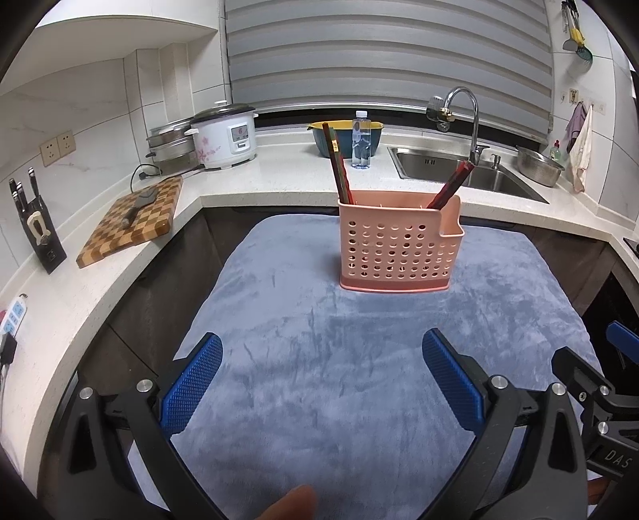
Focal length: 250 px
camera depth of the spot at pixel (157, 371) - 47.1cm
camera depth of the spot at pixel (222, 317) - 35.9cm
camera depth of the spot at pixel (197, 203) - 62.4cm
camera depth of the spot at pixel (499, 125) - 83.2cm
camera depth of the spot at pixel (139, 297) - 43.4cm
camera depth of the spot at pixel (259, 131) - 107.8cm
